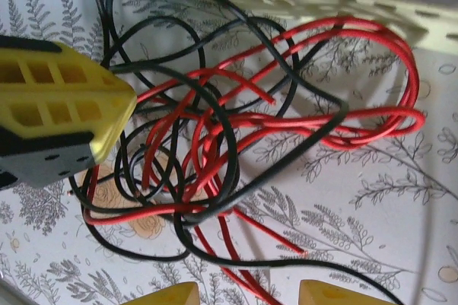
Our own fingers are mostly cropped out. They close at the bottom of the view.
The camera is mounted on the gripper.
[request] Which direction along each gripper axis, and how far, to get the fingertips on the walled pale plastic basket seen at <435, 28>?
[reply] 7.3 cm to the right; 7.8 cm up; 5.8 cm forward.
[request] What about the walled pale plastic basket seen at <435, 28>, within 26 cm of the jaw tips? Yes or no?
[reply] Yes.
